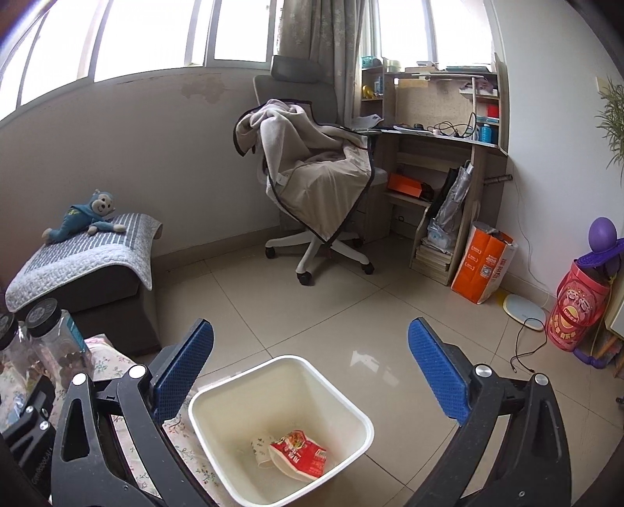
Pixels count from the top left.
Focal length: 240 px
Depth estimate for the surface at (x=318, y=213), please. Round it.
0.85 m
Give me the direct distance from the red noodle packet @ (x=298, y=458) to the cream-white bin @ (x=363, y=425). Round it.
0.20 m
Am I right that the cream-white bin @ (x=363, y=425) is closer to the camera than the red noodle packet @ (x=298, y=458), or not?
yes
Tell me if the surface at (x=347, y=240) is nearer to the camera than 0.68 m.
no
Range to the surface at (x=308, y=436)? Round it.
0.40 m
